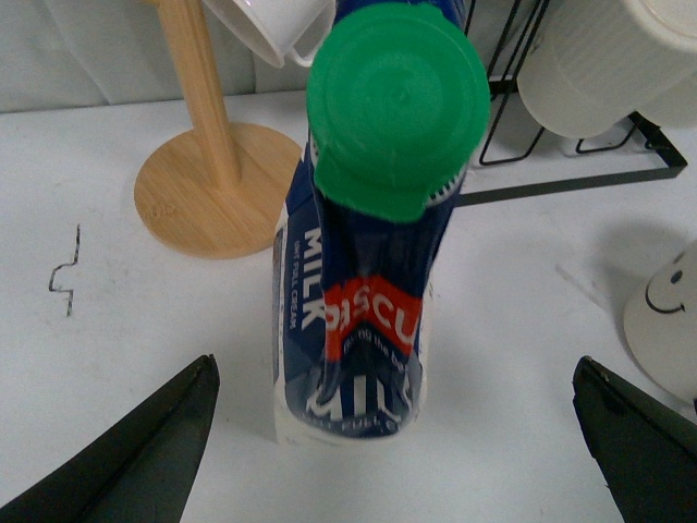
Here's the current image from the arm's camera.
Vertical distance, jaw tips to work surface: 149mm.
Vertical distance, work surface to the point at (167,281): 0mm.
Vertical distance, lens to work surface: 245mm.
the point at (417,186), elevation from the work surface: 197mm.
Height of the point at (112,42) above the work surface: 69mm.
